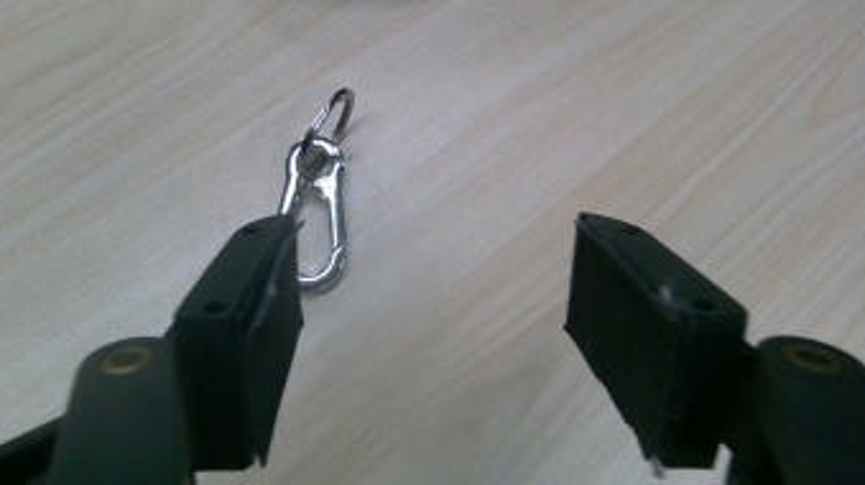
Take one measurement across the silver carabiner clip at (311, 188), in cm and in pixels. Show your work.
Physical size ≈ 1.8 cm
Opposite edges: (285, 188), (341, 190)
Size in the image = sqrt((341 - 285)^2 + (190 - 188)^2) = 56 px
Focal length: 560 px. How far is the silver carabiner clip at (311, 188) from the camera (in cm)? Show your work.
Depth = focal length * physical size / size in the image = 560 * 1.8 / 56 = 18.0 cm
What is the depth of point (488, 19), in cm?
20.2
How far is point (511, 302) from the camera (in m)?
0.175
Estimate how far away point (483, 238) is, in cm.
18.0
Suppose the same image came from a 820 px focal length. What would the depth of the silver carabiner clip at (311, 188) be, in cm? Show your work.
Depth = focal length * physical size / size in the image = 820 * 1.8 / 56 = 26.4 cm
